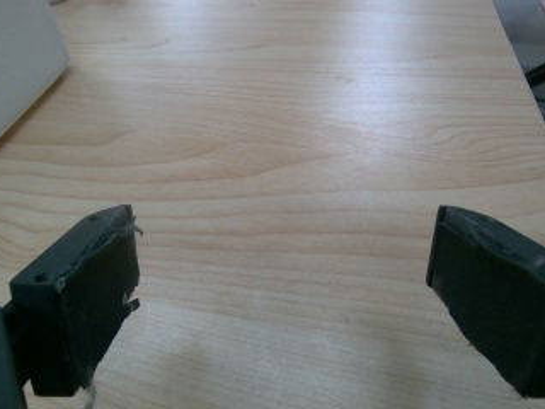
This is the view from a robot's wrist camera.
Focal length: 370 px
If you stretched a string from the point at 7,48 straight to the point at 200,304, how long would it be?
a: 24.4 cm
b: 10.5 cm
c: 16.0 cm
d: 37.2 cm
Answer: c
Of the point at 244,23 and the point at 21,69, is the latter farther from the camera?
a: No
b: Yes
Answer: a
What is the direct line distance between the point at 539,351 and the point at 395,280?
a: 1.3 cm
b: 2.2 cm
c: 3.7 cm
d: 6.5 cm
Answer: d
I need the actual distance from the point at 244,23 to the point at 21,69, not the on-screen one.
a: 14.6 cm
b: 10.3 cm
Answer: a
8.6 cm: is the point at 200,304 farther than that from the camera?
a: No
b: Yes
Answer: b
